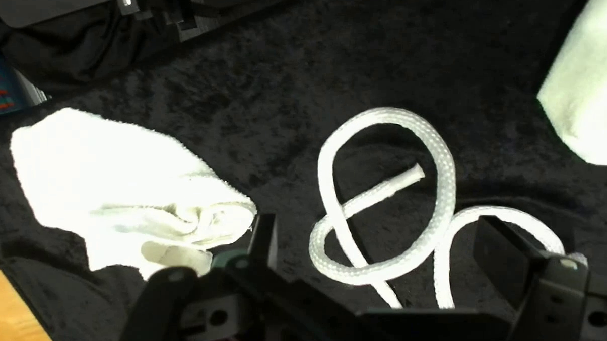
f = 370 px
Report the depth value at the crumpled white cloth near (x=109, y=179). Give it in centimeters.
36.6
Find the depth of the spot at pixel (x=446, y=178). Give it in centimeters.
28.3
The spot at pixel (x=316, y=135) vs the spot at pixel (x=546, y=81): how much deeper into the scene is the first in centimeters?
6.3
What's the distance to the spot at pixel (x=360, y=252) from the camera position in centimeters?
35.8
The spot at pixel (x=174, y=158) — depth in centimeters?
35.5
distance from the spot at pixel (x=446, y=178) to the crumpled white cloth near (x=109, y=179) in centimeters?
31.2
